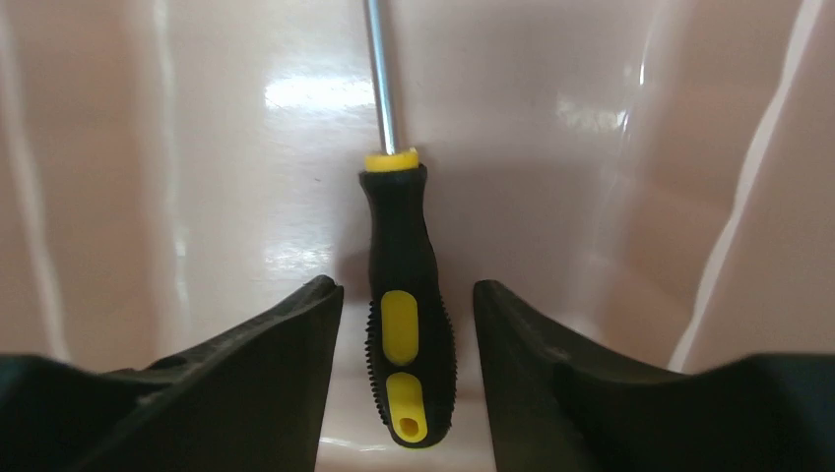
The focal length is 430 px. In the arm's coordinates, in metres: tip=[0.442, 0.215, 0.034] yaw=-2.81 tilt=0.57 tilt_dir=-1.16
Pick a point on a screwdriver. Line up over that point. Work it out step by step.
Screwdriver: pixel (410, 344)
Spot straight below the gripper: (407, 286)
Offset right in the image ≈ 0.003 m
Offset up in the image ≈ -0.010 m
Image right, in the arm's axes = (cos(yaw), sin(yaw)) = (cos(-2.81), sin(-2.81)) = (-0.946, -0.326)
Image up, in the arm's axes = (-sin(yaw), cos(yaw)) = (0.326, -0.946)
Move = offset right × image right + offset up × image up = 0.003 × (-0.946, -0.326) + (-0.010) × (0.326, -0.946) = (-0.006, 0.008) m
Goal = tip + move = (0.442, 0.215) + (-0.006, 0.008) = (0.436, 0.223) m
Length of the move = √((-0.006)² + 0.008²) = 0.010 m
Lined up already (within 0.02 m)? 0.010 < 0.02, so yes
